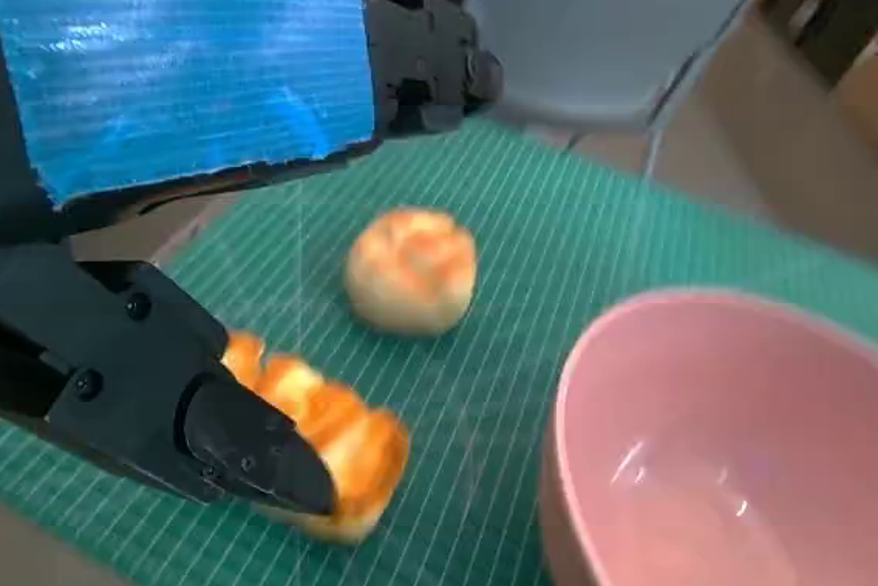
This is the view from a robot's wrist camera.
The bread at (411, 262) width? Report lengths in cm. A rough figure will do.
Approx. 7 cm
